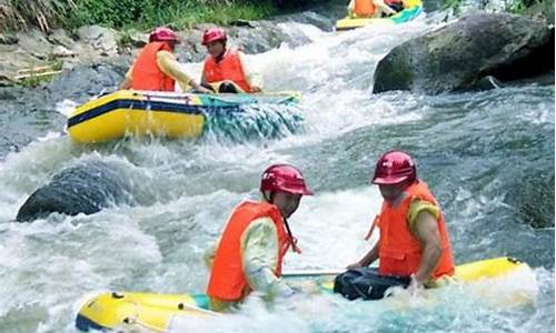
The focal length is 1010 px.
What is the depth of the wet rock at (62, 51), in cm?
1362.5
